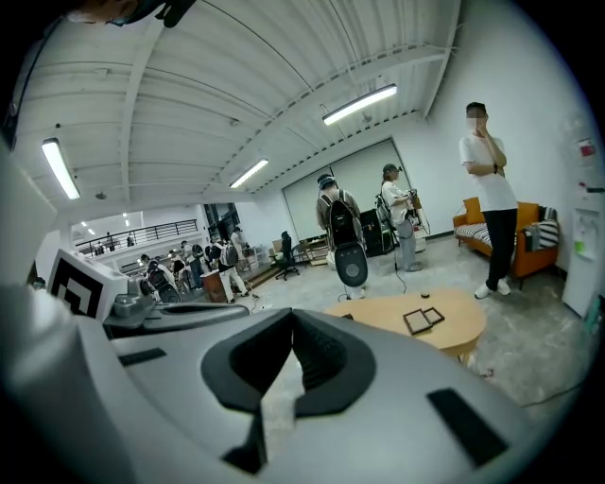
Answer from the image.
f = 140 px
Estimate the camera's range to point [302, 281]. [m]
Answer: 2.95
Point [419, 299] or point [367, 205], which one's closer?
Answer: point [419, 299]
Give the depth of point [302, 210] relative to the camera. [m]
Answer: 4.19
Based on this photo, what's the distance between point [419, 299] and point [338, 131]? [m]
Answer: 3.34
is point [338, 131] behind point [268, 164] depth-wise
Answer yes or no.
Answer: No.
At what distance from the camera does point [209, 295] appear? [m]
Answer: 2.94
